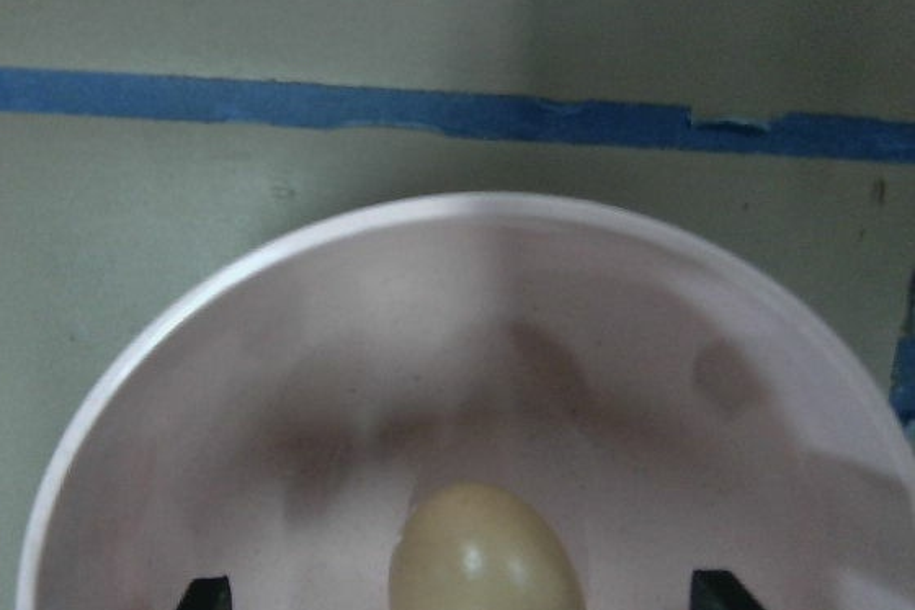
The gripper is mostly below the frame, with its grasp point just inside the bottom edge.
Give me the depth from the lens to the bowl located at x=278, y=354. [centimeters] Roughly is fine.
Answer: About 16 centimetres.
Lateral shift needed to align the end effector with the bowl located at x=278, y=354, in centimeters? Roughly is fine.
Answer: From here, 4 centimetres left.
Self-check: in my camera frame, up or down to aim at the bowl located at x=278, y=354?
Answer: Nudge it up.
